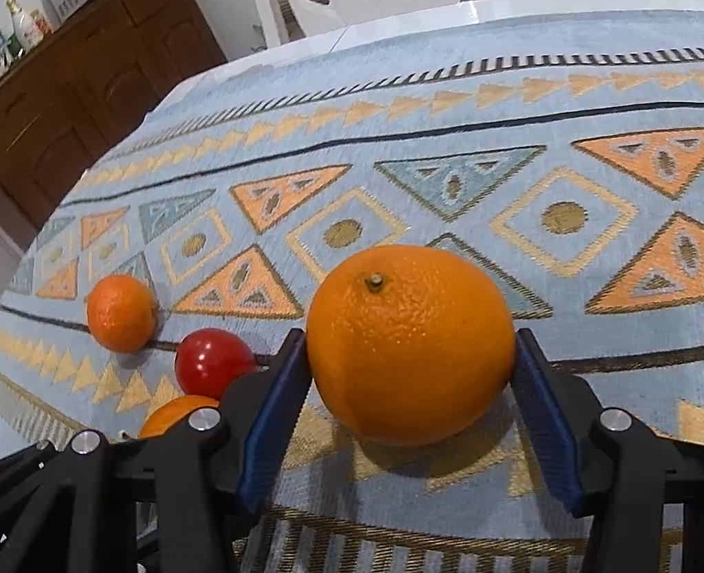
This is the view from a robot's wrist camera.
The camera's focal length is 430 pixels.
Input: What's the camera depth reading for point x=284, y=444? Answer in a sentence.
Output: The depth of point x=284, y=444 is 9.6 cm.
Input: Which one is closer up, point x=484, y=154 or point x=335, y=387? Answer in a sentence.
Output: Between point x=335, y=387 and point x=484, y=154, the nearer to the camera turns out to be point x=335, y=387.
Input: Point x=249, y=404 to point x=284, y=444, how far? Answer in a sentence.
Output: The distance of point x=249, y=404 from point x=284, y=444 is about 1.4 cm.
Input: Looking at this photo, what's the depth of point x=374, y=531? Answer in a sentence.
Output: Looking through the camera, point x=374, y=531 is about 12.1 cm away.
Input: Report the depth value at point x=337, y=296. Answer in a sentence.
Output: Along the camera's viewing axis, point x=337, y=296 is 10.5 cm out.
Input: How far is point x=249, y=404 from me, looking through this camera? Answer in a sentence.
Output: In this image, the depth of point x=249, y=404 is roughly 9.0 cm.
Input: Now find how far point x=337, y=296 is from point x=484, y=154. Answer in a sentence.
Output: Point x=337, y=296 lies at a distance from point x=484, y=154 of about 12.9 cm.
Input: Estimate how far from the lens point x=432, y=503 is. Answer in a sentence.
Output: The distance between the lens and point x=432, y=503 is 12.0 cm.
